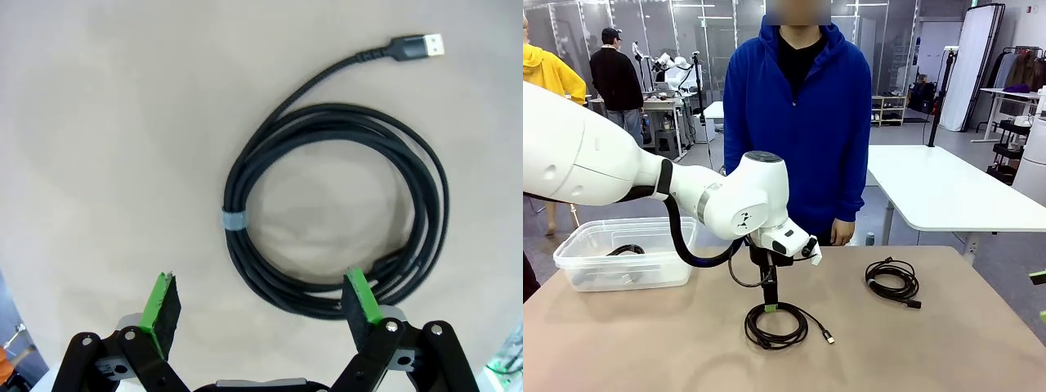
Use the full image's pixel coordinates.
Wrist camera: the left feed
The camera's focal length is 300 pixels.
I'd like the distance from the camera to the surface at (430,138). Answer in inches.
6.3 in
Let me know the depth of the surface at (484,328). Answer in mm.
219 mm
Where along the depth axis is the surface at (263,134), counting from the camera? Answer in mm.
162 mm
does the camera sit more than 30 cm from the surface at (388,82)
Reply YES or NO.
NO
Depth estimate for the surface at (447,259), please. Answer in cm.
19.1 cm
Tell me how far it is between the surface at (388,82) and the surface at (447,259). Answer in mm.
139 mm
